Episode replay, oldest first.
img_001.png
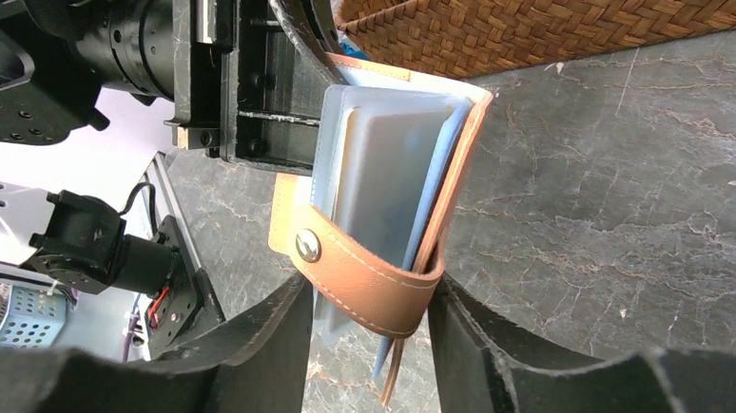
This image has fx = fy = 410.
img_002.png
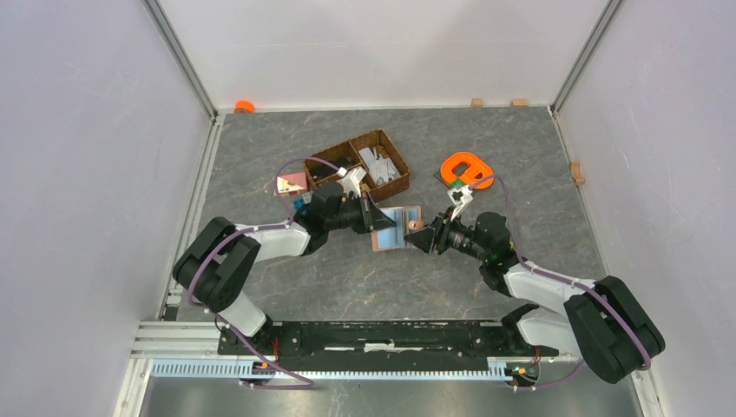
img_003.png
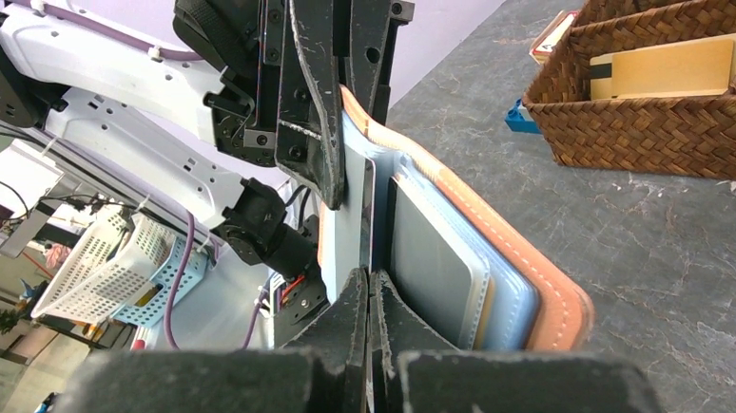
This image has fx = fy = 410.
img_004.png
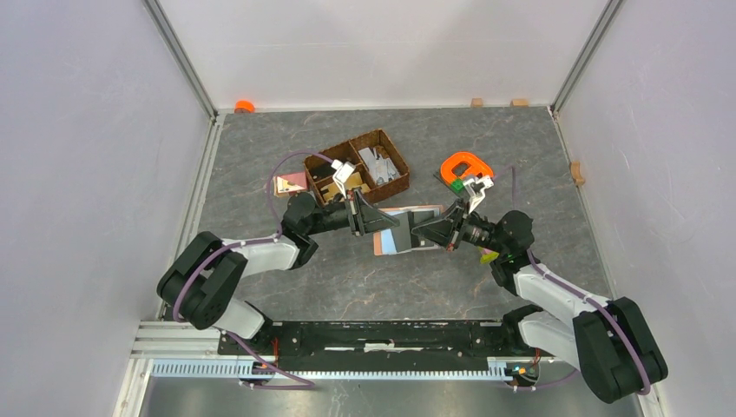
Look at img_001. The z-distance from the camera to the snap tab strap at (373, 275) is 111 millimetres.
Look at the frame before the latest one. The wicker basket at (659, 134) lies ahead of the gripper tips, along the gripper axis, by 149 millimetres.
